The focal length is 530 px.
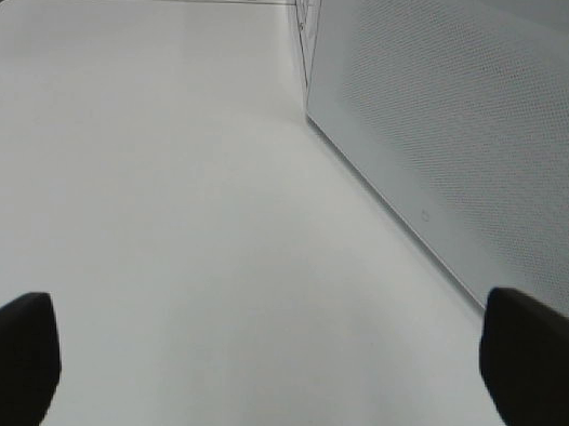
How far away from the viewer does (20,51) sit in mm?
594

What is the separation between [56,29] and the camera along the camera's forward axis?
62.6cm

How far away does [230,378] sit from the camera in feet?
1.194

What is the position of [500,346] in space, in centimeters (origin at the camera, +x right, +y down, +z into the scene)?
(4.5, 2.8, 11.6)

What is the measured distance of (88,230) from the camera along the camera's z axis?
1.431 ft

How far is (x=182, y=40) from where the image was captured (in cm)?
62.7

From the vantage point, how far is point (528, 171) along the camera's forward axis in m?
0.316

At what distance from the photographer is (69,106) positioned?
1.763ft

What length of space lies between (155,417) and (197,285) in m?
0.099

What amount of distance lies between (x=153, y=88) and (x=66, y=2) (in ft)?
0.710

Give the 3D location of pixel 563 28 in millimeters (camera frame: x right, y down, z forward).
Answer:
(138, -91, 266)

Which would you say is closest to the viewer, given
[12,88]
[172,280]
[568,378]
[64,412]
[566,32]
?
[568,378]

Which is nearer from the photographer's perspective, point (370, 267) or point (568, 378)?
point (568, 378)

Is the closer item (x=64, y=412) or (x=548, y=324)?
(x=548, y=324)

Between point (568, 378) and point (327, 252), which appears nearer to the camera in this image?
point (568, 378)

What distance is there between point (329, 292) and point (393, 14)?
8.28 inches

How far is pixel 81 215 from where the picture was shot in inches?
17.55

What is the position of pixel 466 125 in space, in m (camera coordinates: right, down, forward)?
(0.118, -0.056, 0.347)

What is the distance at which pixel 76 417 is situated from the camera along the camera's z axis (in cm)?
34.0

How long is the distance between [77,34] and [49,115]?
150 mm

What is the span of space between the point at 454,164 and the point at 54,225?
12.44 inches

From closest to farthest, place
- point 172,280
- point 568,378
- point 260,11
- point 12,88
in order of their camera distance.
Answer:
point 568,378 → point 172,280 → point 12,88 → point 260,11

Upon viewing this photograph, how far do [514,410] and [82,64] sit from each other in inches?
22.95
